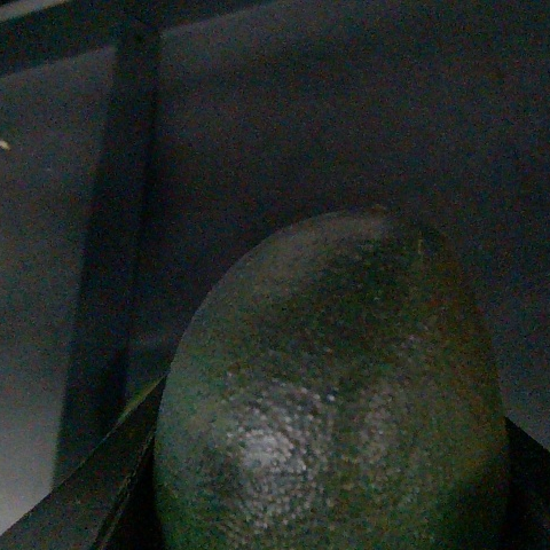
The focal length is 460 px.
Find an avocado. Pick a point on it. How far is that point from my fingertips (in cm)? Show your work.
Where the fingertips would meet: pixel (307, 382), depth ≈ 10.0 cm
Avocado: pixel (331, 418), depth ≈ 5.7 cm
Ahead = object depth - fingertip depth = 5.7 - 10.0 = -4.3 cm
Right of the fingertips ≈ 0.0 cm
Down from the fingertips ≈ -0.5 cm
Total distance = √(ahead² + right² + down²) = √((-4.3)² + 0.0² + (-0.5)²) = 4.3 cm
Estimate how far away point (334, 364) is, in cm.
5.8
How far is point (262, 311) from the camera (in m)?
0.064
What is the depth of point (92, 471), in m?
0.064
